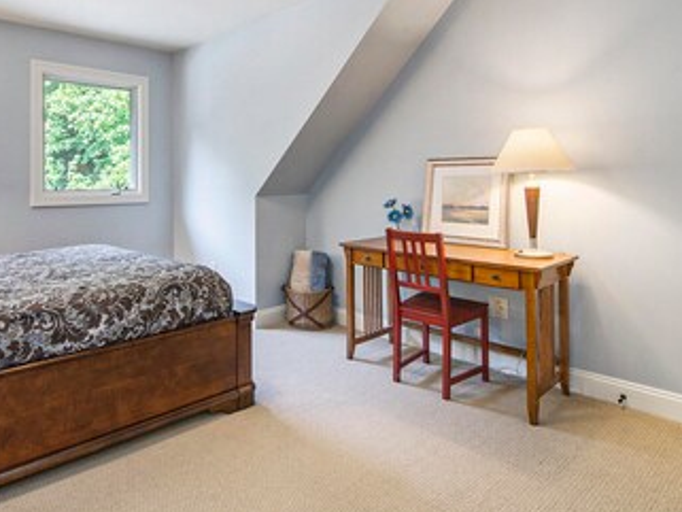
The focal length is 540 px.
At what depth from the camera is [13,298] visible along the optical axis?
203cm

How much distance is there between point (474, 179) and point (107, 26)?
2.93 metres

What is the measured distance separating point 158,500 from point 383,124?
9.30ft

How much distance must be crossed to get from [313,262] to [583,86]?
86.7 inches

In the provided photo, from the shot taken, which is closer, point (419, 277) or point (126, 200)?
point (419, 277)

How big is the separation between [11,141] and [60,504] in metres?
2.83

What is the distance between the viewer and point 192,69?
14.7 feet

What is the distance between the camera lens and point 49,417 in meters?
2.06

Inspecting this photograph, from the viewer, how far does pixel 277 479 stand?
7.42 feet

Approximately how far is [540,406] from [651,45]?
1900mm

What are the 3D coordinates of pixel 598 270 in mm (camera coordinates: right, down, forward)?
(1317, 42, 3201)

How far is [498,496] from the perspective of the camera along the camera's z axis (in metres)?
2.29

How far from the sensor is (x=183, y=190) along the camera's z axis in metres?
4.73

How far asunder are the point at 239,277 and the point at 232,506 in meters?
2.49

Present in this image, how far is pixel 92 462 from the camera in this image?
7.34ft

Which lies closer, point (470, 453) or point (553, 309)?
point (470, 453)

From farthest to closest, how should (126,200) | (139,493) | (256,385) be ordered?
(126,200)
(256,385)
(139,493)

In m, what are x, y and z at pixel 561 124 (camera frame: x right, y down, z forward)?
(1.19, -0.76, 3.19)

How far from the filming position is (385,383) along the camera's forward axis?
331cm

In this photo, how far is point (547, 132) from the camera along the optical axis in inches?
119

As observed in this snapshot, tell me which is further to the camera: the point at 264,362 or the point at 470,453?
the point at 264,362

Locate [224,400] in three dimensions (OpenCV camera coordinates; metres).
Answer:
(-0.61, 0.70, 2.74)

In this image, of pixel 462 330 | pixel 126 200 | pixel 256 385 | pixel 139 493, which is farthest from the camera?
pixel 126 200
